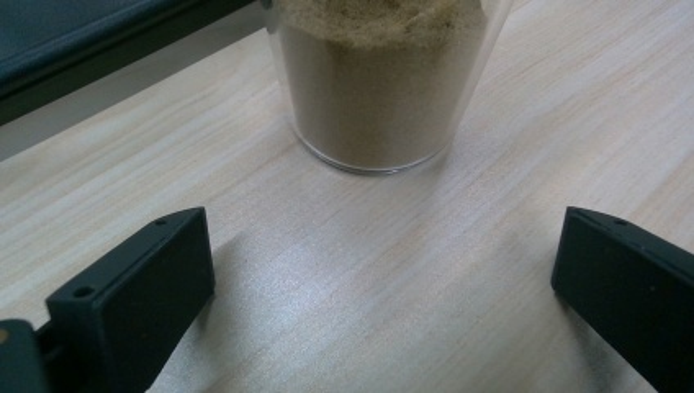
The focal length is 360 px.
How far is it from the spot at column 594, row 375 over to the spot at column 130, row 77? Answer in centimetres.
18.2
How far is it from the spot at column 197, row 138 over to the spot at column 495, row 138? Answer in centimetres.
10.6
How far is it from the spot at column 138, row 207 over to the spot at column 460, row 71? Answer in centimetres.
10.5
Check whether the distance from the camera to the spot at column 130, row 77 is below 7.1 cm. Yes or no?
No
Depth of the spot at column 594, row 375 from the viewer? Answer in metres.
0.088
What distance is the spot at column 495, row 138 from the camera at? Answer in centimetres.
12.7
